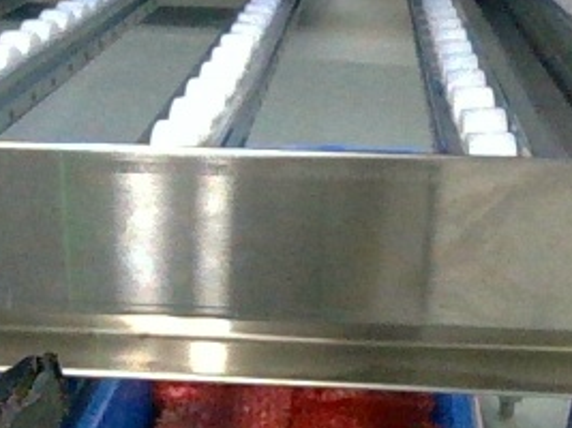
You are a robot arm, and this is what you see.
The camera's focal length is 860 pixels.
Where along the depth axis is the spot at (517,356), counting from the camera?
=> around 32.4 cm
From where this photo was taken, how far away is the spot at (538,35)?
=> around 57.4 cm
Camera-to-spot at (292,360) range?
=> around 33.6 cm
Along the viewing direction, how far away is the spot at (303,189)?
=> around 29.9 cm
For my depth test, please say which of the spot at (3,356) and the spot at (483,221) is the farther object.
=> the spot at (3,356)
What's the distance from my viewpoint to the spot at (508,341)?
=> around 32.1 cm
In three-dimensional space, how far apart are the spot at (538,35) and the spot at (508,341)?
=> around 31.7 cm
